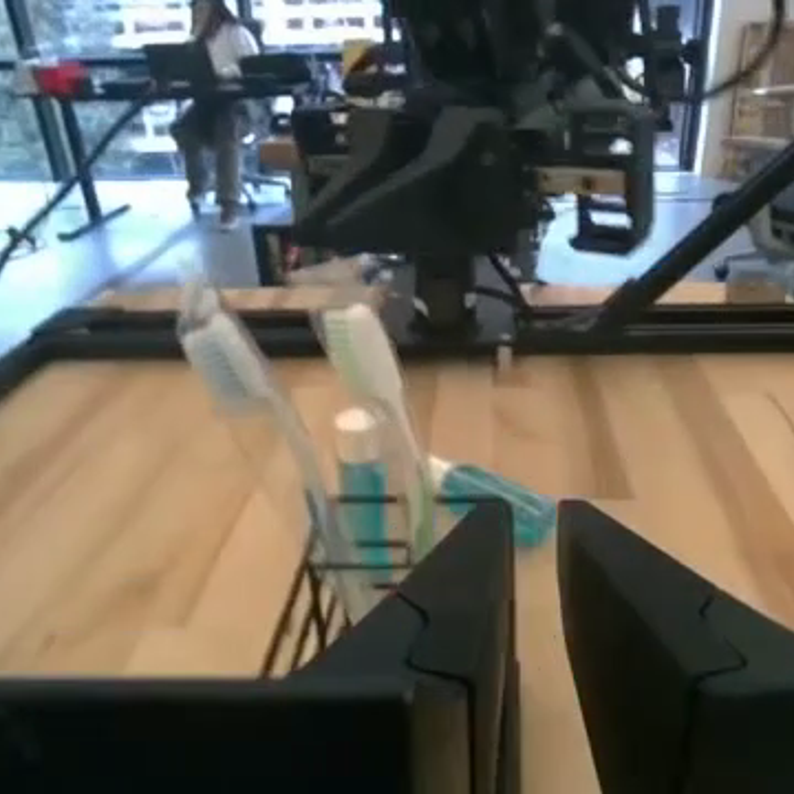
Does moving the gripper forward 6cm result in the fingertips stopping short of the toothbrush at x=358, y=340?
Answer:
Yes.
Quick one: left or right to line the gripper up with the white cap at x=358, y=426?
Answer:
Left.
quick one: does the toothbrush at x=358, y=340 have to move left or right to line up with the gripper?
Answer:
Right.
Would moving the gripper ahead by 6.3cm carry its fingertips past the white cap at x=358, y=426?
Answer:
No.
